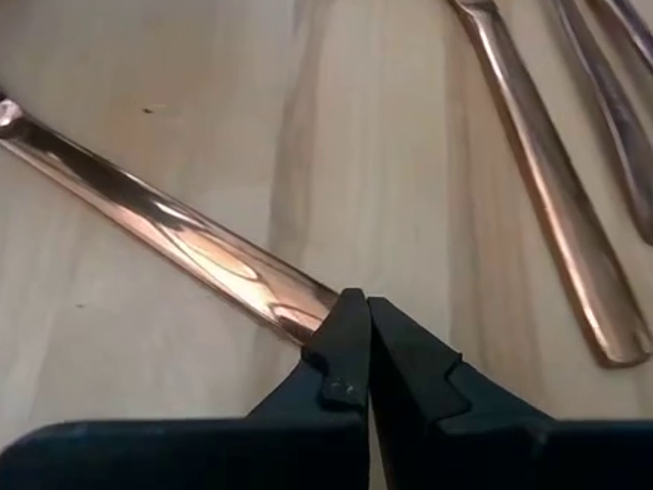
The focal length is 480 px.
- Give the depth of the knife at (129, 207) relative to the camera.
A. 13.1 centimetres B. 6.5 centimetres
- A
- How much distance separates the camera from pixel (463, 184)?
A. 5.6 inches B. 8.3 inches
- A
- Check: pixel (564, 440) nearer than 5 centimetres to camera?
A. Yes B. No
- A
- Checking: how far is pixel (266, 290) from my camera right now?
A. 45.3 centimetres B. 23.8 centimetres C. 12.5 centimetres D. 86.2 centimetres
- C
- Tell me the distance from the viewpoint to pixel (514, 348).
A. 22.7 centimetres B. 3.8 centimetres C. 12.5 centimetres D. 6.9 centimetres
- C
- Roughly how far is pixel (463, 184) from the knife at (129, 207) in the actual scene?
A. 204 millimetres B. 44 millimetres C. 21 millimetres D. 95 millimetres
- D
